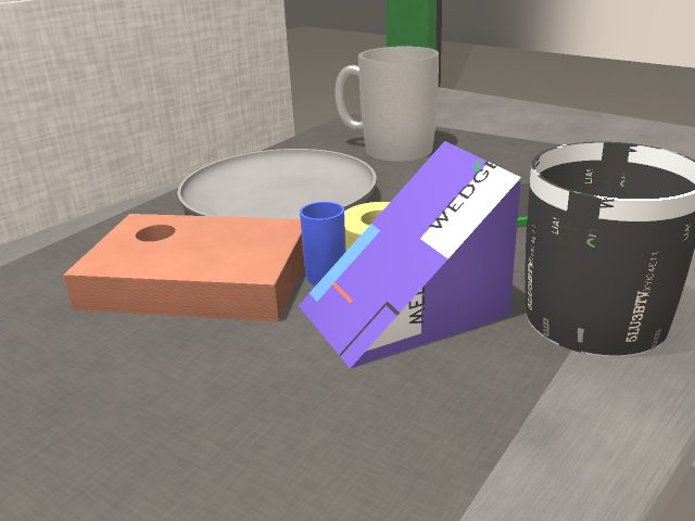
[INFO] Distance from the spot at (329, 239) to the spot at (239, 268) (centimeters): 6.5
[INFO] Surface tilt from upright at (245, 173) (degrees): 69
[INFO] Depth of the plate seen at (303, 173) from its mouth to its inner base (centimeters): 1.8
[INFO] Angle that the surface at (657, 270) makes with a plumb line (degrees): 2
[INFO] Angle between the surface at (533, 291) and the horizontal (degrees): 85
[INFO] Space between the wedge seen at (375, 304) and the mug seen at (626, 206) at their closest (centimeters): 0.6
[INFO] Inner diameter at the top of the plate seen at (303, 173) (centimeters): 17.5
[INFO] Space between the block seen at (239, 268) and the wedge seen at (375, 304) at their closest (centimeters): 0.8
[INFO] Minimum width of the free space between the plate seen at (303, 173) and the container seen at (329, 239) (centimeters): 4.9
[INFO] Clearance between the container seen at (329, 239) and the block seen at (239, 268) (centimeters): 0.4
